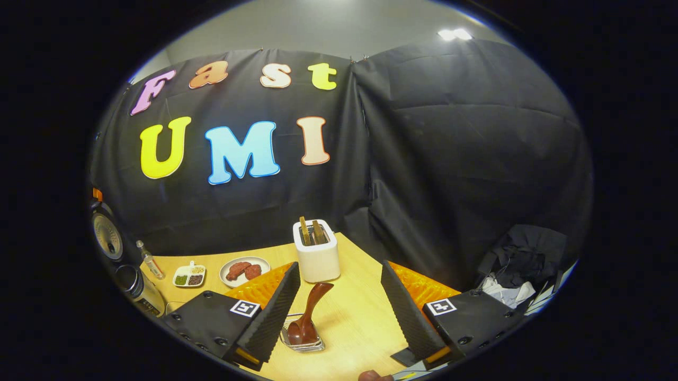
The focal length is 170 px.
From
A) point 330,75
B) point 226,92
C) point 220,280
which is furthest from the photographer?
point 330,75

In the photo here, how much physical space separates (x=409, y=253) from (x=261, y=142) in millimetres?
1021

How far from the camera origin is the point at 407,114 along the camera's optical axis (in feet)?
2.631

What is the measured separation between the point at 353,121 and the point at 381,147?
0.268m

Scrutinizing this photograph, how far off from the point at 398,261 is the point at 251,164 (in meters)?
0.993

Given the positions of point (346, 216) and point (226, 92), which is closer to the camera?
point (226, 92)

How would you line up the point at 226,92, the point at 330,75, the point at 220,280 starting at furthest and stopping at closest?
the point at 330,75, the point at 226,92, the point at 220,280

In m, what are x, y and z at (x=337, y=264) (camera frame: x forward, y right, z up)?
(0.484, -0.007, -0.248)

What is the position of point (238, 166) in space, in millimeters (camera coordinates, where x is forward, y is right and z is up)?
(694, -482, 148)

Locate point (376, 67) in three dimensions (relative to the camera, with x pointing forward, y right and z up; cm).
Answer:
(87.7, 26.3, 103.6)

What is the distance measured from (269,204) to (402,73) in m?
1.183

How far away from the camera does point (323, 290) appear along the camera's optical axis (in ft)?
0.887

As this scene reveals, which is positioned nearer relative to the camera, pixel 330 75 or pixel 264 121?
pixel 264 121

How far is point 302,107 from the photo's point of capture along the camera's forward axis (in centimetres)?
84.5

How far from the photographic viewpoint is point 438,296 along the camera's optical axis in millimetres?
74

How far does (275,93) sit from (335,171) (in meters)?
0.639

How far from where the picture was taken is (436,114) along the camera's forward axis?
2.205 feet

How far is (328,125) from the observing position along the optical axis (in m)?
0.954

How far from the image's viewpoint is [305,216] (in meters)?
0.930

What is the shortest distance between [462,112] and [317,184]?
89.1 centimetres

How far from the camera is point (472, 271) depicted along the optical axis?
591 millimetres

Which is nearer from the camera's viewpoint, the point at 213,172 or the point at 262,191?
the point at 213,172

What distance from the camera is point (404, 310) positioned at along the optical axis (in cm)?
7.5
